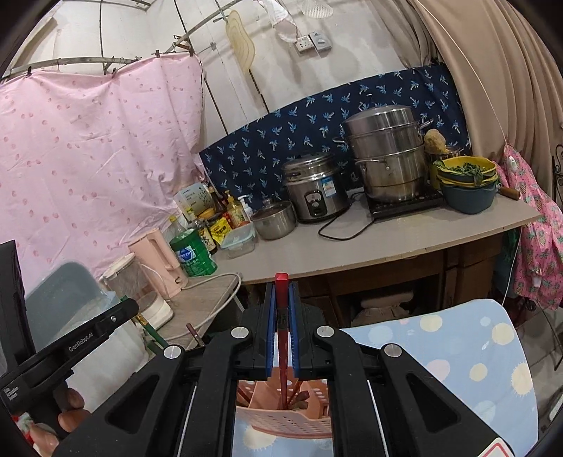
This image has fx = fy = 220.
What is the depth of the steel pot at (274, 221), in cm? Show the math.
Physical span ≈ 16.9 cm
Edges: (254, 223), (294, 212)
Span in pixels = √((294 − 254)² + (223 − 212)²) = 41 px
Distance from the camera = focal length × physical span / span in pixels = 220 × 16.9 / 41 = 90.7 cm
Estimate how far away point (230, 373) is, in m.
0.056
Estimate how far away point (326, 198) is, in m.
0.823
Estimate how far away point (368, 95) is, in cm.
79.6
